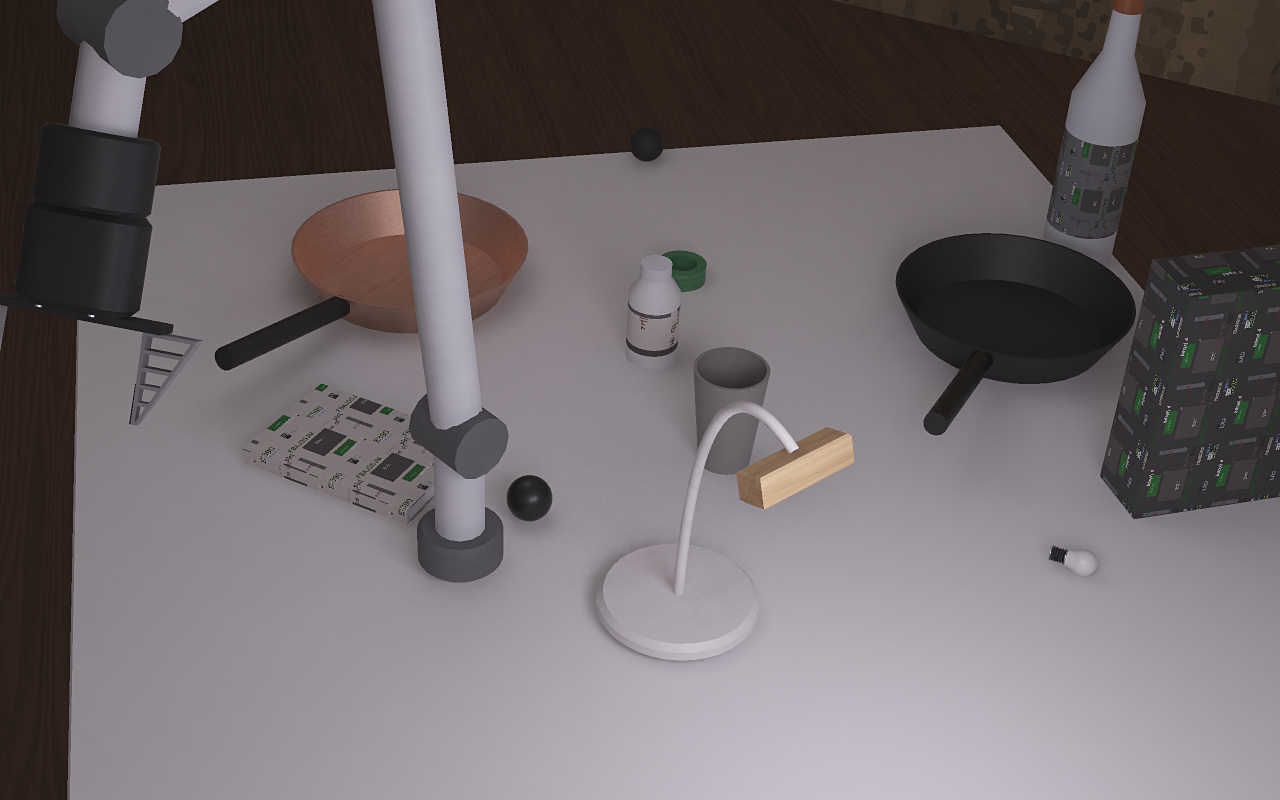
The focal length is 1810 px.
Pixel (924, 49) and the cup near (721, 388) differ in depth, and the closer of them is the cup near (721, 388).
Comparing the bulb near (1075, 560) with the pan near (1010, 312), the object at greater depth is the pan.
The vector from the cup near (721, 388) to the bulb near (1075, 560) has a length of 0.3 m.
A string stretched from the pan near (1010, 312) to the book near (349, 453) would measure 0.7 m.
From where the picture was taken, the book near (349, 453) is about 1.6 m away.
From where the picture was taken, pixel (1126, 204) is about 3.6 m away.
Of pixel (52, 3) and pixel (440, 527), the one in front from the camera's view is pixel (440, 527).
